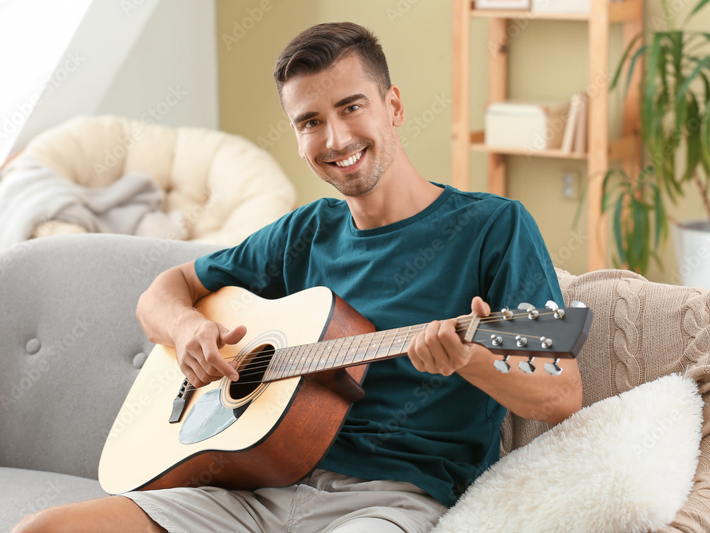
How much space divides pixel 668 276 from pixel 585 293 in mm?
2362

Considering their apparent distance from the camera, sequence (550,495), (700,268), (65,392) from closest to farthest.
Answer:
(550,495), (65,392), (700,268)

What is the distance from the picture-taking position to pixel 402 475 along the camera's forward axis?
4.06 feet

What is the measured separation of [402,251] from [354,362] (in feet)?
0.88

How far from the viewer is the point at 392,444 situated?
50.2 inches

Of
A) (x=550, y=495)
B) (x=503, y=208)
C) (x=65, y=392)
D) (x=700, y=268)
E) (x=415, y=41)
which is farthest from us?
(x=415, y=41)

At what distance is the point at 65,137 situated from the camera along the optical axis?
3.41 m

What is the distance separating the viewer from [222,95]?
4.69 metres

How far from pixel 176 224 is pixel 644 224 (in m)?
1.93

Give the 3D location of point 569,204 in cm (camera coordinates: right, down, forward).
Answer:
(105, -30, 376)

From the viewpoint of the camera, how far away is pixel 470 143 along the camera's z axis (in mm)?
3668

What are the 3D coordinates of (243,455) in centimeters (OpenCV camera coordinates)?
(-18, 30, 122)

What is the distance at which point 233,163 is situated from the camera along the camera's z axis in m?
3.43

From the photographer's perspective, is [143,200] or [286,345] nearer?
[286,345]

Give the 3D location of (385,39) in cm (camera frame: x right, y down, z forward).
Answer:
(16, -121, 409)

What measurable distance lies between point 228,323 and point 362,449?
391 millimetres

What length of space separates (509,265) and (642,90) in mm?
2424

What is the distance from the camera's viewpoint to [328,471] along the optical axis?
1301 mm

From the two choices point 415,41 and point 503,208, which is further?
point 415,41

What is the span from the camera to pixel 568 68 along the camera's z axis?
3.62 m

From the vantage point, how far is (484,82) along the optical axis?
3.87 metres

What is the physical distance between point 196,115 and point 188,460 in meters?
3.56

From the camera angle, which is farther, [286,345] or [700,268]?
[700,268]
